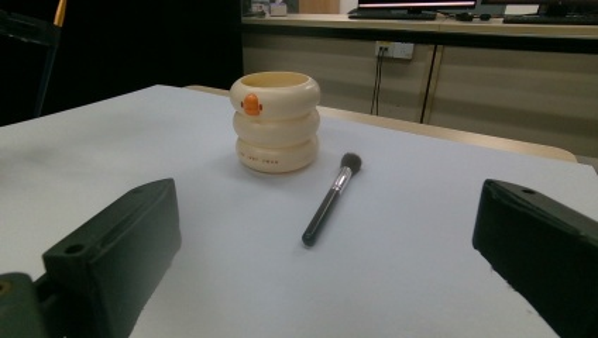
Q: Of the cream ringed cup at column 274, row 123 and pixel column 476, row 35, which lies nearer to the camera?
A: the cream ringed cup at column 274, row 123
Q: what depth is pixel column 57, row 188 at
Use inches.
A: about 13.3 in
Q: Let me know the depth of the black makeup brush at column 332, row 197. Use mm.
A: about 299 mm
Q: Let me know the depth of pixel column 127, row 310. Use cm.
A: about 6.4 cm
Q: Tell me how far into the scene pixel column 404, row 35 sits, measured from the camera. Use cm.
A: about 108.4 cm
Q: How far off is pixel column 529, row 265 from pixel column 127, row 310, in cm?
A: about 9.2 cm
